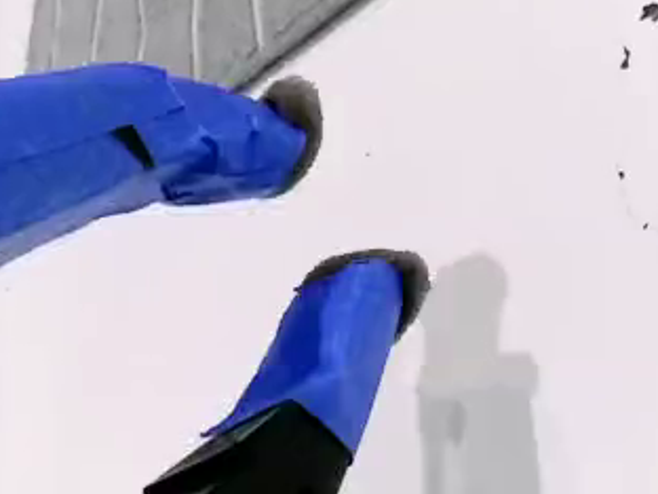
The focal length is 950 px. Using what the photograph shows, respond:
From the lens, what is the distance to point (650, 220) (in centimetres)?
13.7

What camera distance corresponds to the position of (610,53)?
0.495 feet

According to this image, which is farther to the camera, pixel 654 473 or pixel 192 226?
pixel 192 226

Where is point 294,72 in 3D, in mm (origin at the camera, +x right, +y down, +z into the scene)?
(-8, -40, 217)

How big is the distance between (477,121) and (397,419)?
0.05 meters

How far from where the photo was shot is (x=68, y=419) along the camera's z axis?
0.798 ft

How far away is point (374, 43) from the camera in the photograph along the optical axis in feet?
0.65

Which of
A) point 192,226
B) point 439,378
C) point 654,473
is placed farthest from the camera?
point 192,226

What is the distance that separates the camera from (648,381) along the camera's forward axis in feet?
0.43

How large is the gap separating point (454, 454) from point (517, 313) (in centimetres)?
2.4

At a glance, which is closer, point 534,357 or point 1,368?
point 534,357

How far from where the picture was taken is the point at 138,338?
23.2 cm

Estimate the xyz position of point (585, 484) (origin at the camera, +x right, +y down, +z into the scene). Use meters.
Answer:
(0.036, 0.033, 0.134)

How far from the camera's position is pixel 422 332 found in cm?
16.5

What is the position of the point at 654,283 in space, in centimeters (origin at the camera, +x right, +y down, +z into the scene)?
(4.7, 0.6, 13.4)

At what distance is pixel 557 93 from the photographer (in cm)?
15.7

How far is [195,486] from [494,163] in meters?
0.09

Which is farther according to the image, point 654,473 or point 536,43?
point 536,43

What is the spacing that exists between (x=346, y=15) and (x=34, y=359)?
0.13 m

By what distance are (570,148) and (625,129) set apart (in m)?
0.01

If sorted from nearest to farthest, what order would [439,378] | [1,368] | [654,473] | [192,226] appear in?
1. [654,473]
2. [439,378]
3. [192,226]
4. [1,368]

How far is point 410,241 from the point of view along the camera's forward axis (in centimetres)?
17.3

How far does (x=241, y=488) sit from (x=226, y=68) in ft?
0.51
